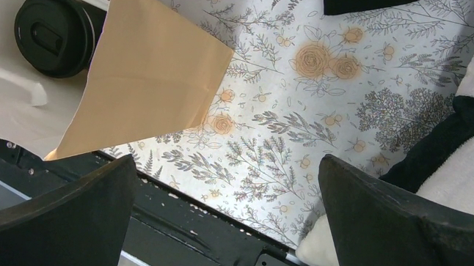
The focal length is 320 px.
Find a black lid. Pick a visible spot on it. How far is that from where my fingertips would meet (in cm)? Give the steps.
Where the fingertips would meet: at (227, 160), depth ≈ 14.9 cm
Black lid: at (53, 37), depth ≈ 32.1 cm
Ahead = object depth − fingertip depth = 32.1 − 14.9 = 17.2 cm
Right of the fingertips ≈ -17.7 cm
Down from the fingertips ≈ -10.5 cm
Distance = √(ahead² + right² + down²) = √(17.2² + (-17.7)² + (-10.5)²) = 26.8 cm
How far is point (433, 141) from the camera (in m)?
0.29
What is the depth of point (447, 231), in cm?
6.1
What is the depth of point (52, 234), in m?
0.08
